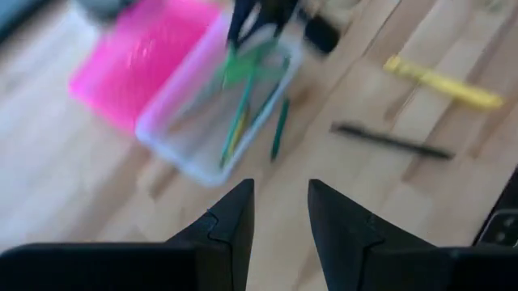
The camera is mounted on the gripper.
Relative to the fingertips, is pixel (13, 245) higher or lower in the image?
lower
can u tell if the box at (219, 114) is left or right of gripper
left
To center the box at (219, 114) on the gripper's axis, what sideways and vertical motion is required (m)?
left 0.067m, down 0.023m
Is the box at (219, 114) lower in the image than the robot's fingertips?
no
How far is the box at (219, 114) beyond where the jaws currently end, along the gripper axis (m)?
approx. 0.253m
